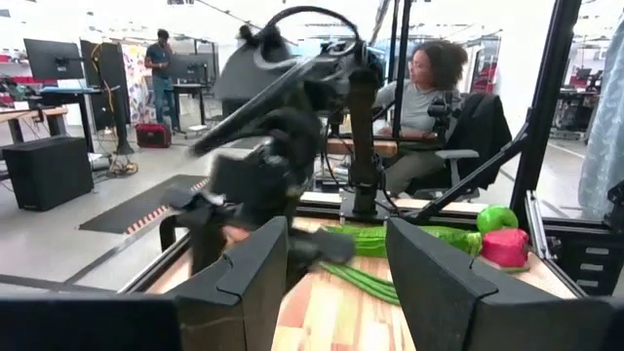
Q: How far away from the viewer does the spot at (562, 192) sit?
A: The spot at (562, 192) has a depth from the camera of 318.1 cm.
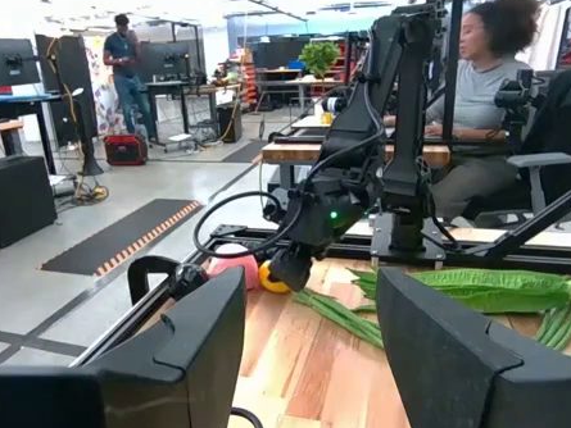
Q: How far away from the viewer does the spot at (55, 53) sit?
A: The spot at (55, 53) has a depth from the camera of 375.9 cm.
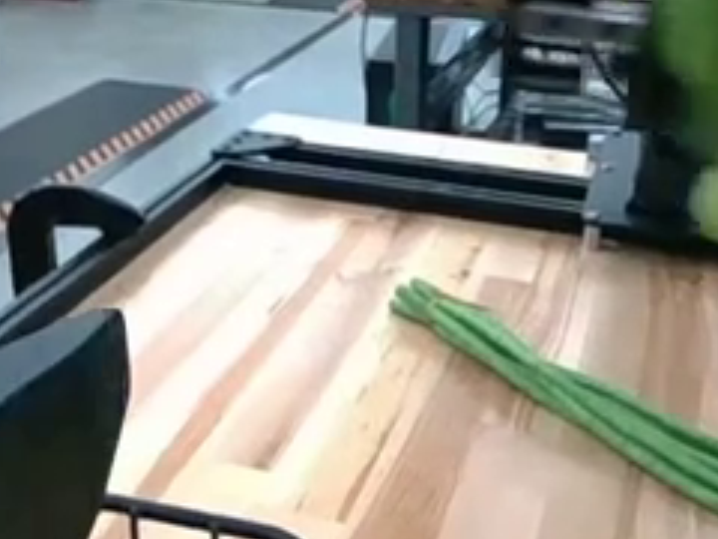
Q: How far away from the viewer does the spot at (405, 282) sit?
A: The spot at (405, 282) has a depth from the camera of 66.4 cm.
